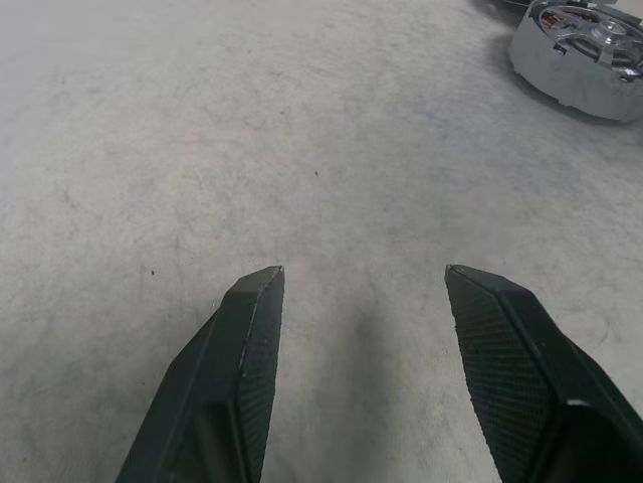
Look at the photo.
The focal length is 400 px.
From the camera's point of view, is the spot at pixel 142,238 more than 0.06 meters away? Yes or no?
Yes
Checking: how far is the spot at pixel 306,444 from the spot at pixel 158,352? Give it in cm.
4.3 centimeters
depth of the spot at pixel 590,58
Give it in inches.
The camera is 7.2 inches from the spot at pixel 590,58.
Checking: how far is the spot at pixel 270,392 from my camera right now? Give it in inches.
3.7 inches, roughly.
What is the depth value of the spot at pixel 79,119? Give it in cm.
About 14.5 centimeters from the camera.
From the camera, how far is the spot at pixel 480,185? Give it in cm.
Around 15.4 centimeters.
